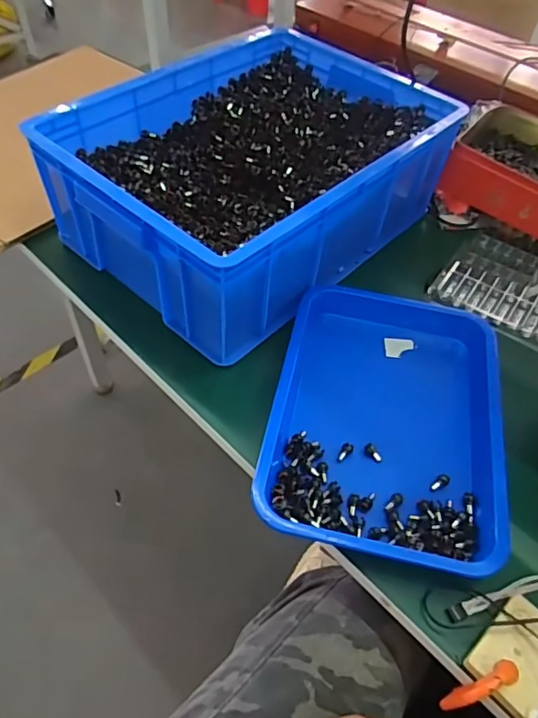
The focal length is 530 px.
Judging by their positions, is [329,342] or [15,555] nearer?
[329,342]

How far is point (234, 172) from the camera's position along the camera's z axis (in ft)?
2.47

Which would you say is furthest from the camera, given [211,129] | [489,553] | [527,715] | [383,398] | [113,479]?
[113,479]

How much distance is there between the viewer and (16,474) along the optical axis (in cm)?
132.9

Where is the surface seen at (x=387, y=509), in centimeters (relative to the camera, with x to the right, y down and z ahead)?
(11.6, 14.6, 52.0)

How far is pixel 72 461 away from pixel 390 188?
1055 millimetres

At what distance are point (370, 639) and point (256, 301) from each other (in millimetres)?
360

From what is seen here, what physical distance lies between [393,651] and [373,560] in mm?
93

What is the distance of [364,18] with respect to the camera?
3.942 ft

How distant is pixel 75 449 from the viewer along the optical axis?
4.522 feet

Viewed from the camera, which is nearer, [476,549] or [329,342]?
[476,549]

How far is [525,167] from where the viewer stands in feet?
2.83

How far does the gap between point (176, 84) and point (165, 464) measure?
86.7cm

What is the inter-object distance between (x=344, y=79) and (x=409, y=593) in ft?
2.35

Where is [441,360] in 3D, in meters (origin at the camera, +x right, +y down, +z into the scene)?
(0.214, 0.002, 0.661)

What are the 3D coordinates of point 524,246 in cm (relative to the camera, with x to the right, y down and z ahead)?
(37.5, -16.5, 78.2)

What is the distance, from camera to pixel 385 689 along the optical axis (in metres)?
0.49

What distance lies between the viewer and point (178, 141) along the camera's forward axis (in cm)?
76.8

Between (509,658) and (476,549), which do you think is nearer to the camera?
(509,658)

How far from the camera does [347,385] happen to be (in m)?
0.64

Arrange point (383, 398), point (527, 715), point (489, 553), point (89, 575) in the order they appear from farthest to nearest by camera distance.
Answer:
point (89, 575) → point (383, 398) → point (489, 553) → point (527, 715)

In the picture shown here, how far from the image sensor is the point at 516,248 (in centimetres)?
77.7

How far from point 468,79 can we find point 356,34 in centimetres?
32.5
